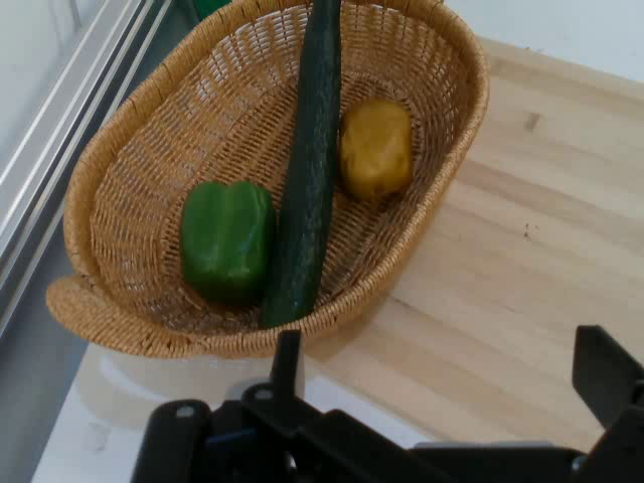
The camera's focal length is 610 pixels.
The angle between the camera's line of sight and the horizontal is 54 deg.
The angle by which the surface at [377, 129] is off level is 5 deg.
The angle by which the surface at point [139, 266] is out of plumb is 50 deg.
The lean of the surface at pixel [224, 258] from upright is 66 deg.
